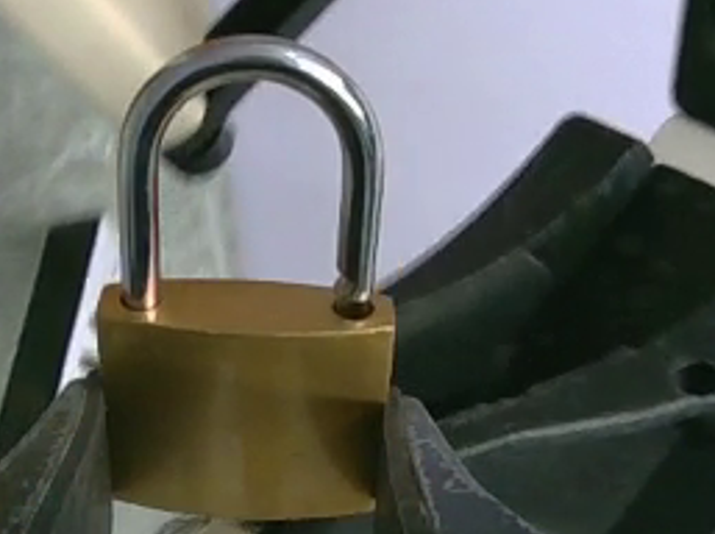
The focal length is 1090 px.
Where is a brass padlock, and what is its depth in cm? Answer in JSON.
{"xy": [243, 387], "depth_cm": 13.4}
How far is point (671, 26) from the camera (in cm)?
79.4
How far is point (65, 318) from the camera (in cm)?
60.3
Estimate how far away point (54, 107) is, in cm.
67.4
